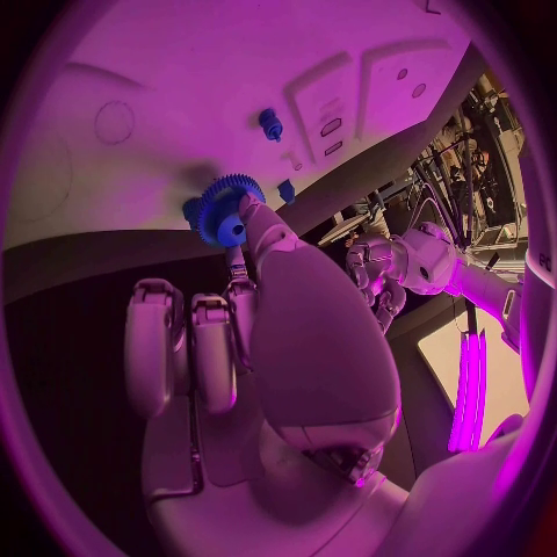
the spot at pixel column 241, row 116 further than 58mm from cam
Yes

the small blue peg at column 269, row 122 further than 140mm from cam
No

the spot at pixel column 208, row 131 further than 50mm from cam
Yes

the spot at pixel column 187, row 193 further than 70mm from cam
Yes

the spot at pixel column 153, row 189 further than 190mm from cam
No

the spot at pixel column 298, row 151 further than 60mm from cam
Yes

